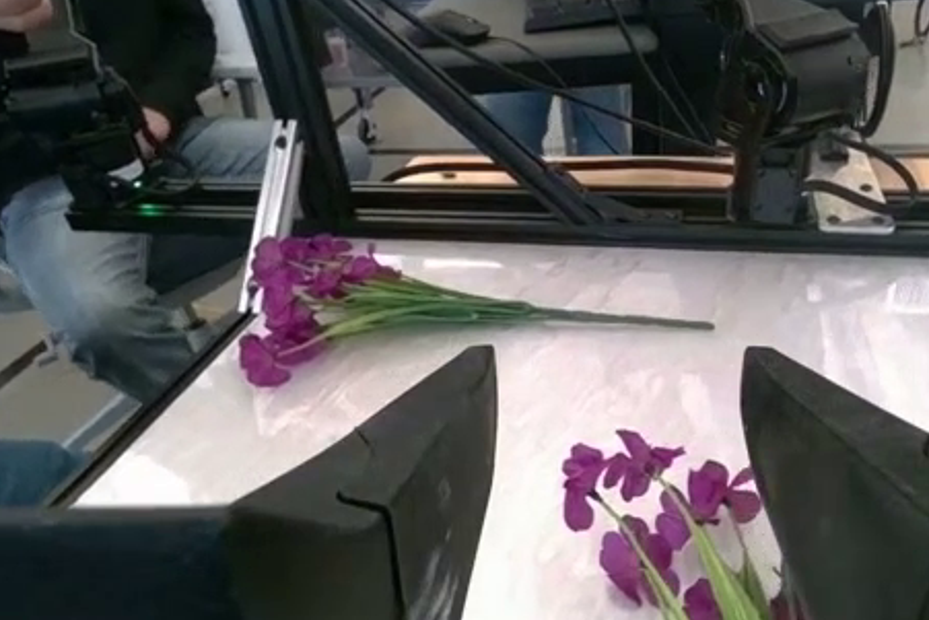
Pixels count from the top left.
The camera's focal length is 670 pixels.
The gap between the jaw tips and the green flower stem near (x=670, y=602) is about 191 millimeters.
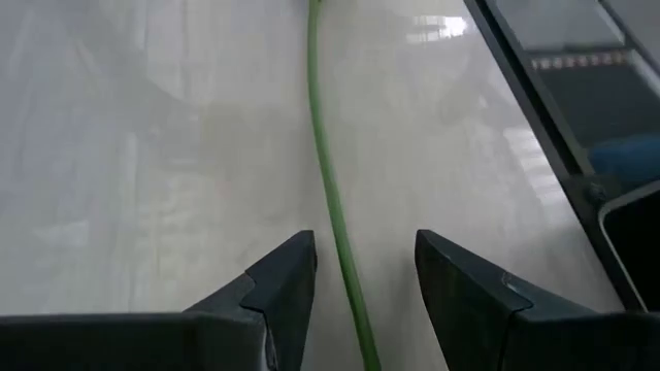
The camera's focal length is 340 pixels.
The gap between the jaw tips and the green stem near (x=347, y=263) is about 9 millimeters.
